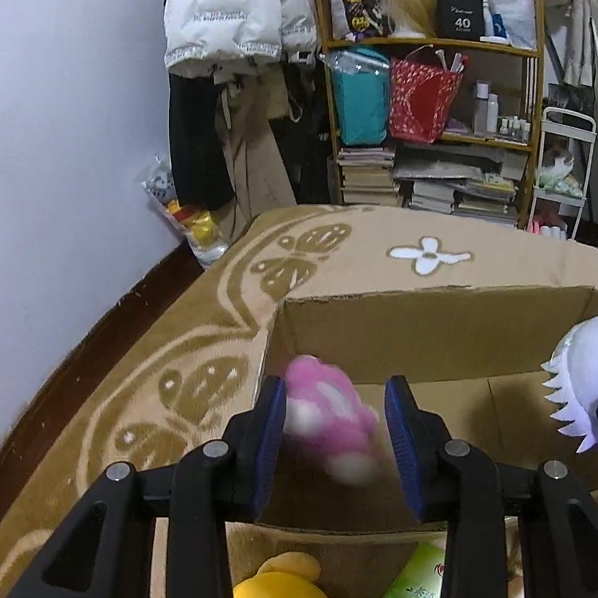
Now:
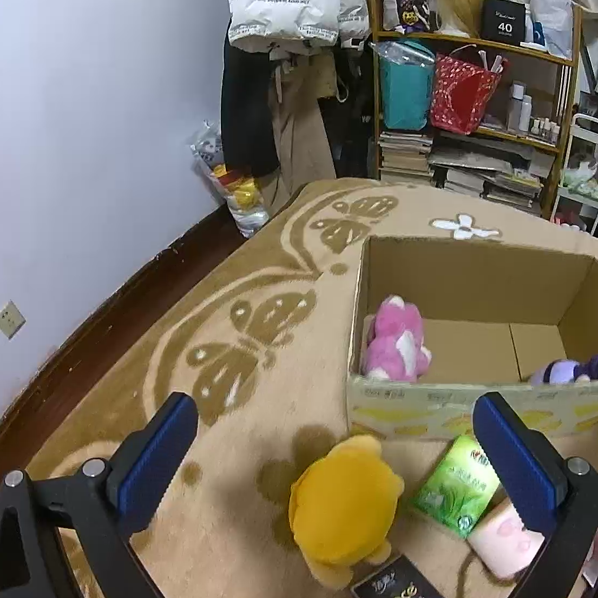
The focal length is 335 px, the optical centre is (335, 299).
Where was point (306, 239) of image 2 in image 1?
[244, 287]
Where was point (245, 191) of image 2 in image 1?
[202, 226]
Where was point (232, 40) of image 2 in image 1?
[169, 66]
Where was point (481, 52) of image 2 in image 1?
[439, 52]
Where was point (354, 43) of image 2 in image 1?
[302, 56]
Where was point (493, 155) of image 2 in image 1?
[461, 161]
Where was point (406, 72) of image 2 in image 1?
[360, 82]
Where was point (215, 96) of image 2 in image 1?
[165, 128]
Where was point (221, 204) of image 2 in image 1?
[181, 241]
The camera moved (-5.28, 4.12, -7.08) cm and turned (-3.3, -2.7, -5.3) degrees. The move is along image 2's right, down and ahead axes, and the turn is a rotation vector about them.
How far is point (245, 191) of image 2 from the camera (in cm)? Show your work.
Same point in image 1: (202, 226)
Lens distortion: too large to triangulate
Estimated depth: about 115.3 cm
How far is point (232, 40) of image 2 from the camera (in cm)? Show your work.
Same point in image 1: (169, 66)
Lens distortion: too large to triangulate
Estimated depth: about 62.6 cm
